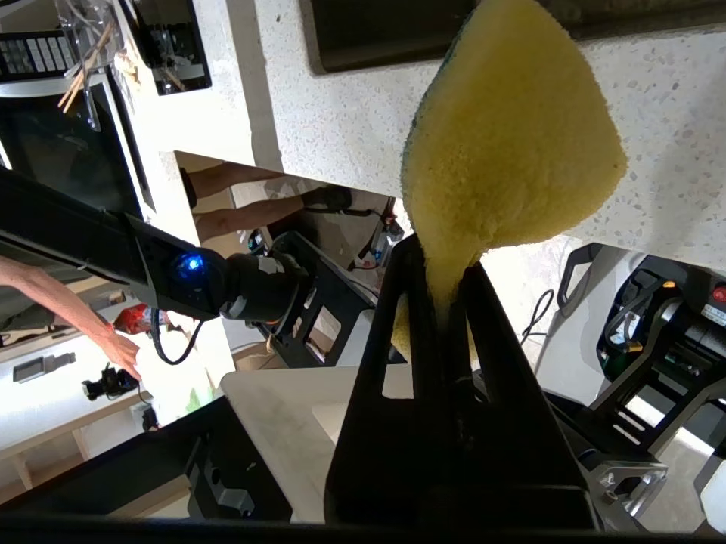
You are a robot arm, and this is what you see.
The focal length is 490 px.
Where along the depth axis is pixel <705, 283>, counting from the camera?
A: 47.2 centimeters
B: 79.7 centimeters

B

Is it pixel <698, 372> or pixel <545, 276> that's farther from the camera?
A: pixel <698, 372>
B: pixel <545, 276>

B

Tell me the distance from the camera to pixel <150, 450>.
A: 14.5 centimeters
B: 28.0 centimeters

B

